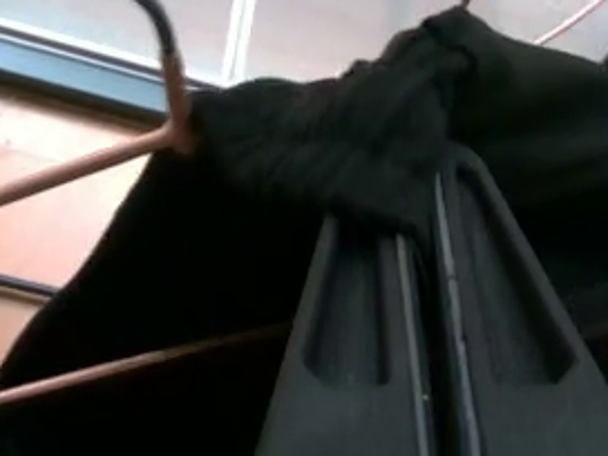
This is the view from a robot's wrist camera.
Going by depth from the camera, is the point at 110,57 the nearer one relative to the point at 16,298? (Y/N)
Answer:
N
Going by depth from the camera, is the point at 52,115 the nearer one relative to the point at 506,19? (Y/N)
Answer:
N
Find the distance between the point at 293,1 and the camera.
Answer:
4.3ft
